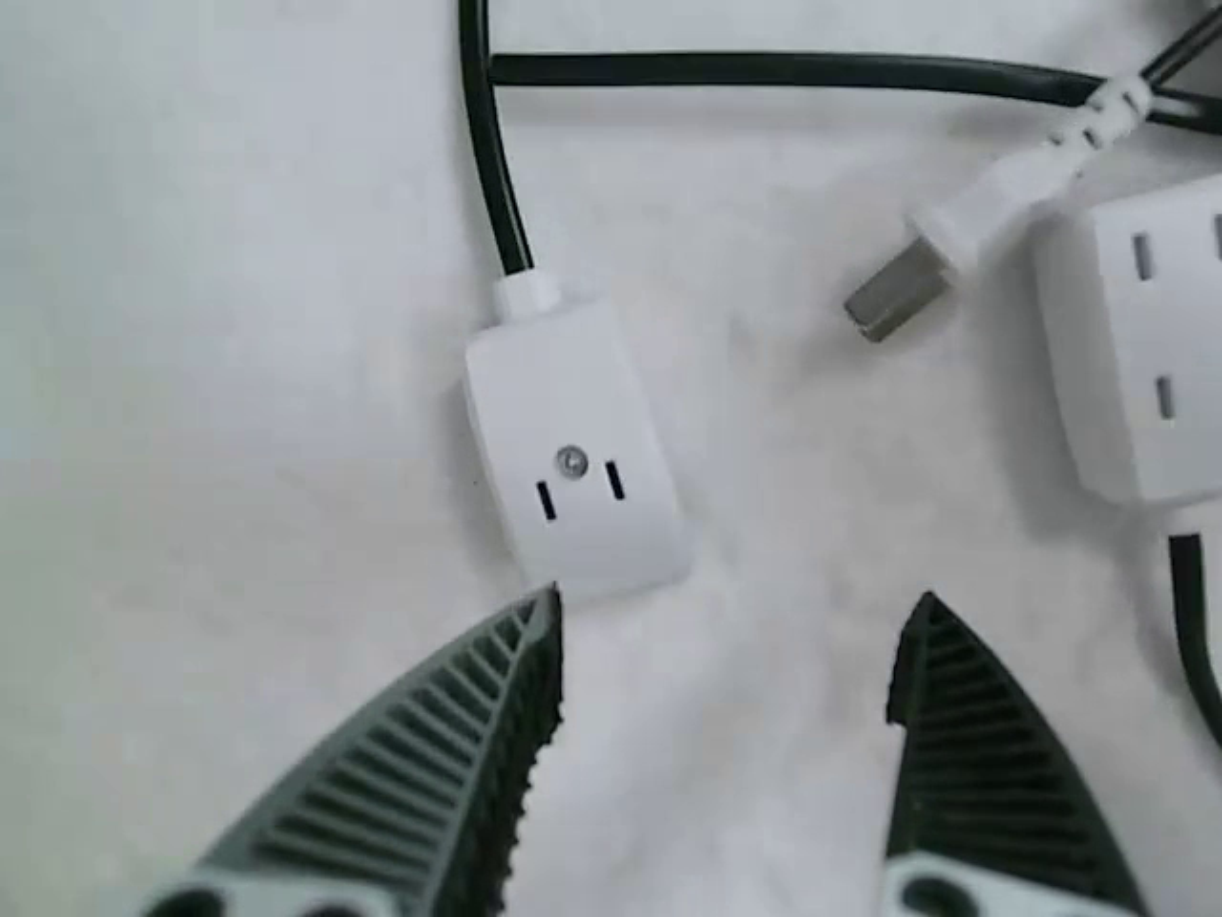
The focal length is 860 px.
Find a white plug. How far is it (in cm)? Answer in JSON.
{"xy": [579, 476], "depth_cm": 14.7}
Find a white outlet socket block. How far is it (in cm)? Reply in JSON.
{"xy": [1131, 268], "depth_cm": 13.1}
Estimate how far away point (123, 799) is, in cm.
18.2
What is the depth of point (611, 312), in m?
0.15
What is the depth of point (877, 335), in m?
0.15
